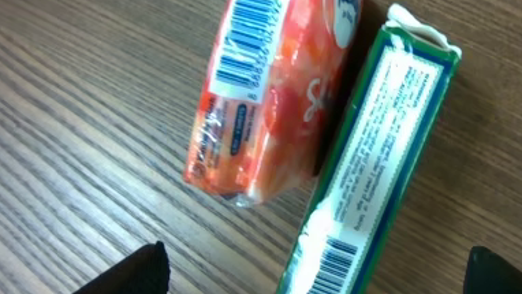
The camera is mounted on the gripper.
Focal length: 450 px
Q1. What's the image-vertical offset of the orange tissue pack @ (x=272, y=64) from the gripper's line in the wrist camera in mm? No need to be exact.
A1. up 33 mm

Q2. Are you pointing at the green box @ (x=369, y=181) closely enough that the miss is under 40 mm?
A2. yes

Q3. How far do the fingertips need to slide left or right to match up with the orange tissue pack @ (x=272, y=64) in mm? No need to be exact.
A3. left 11 mm

